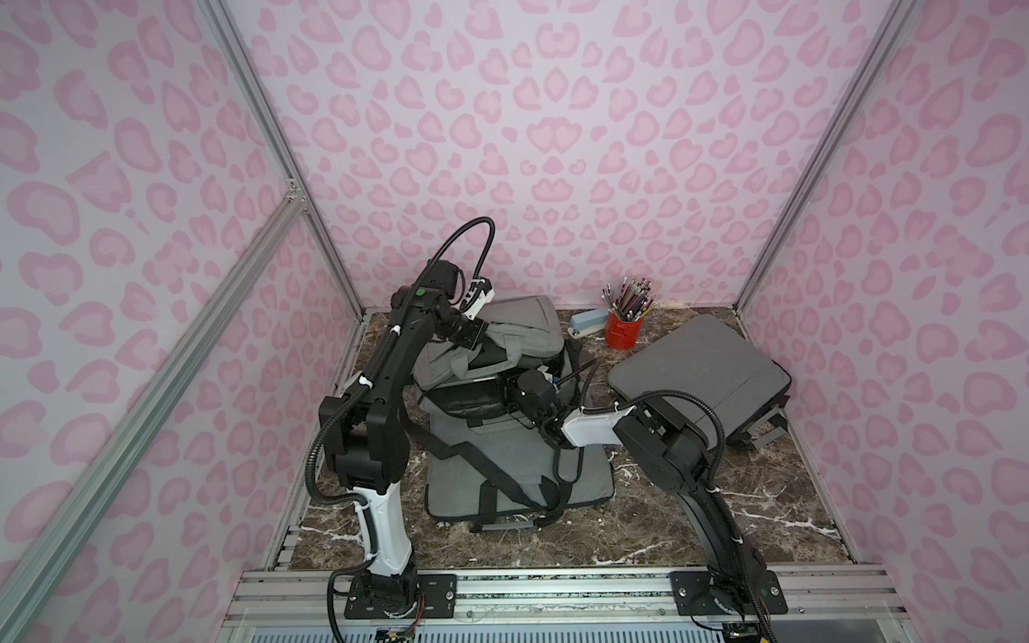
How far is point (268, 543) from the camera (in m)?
0.858
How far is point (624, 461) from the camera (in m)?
0.923
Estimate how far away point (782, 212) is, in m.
1.025
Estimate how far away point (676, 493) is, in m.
0.583
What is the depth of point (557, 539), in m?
0.815
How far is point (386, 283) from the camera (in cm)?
120.5
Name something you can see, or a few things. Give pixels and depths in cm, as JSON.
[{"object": "red pencil cup", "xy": [620, 334], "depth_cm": 107.4}, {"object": "bundle of coloured pencils", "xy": [634, 300], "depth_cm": 104.5}]
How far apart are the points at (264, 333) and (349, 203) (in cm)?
37.6
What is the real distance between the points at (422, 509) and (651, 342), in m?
0.728
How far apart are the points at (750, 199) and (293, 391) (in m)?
1.212
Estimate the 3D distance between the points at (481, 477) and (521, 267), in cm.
59.6
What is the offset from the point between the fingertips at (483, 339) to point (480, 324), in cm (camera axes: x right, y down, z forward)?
0.6, -3.0, -10.6
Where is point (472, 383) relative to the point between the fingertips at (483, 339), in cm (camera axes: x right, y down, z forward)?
-3.6, 10.7, 7.3
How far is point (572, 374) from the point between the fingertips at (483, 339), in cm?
22.3
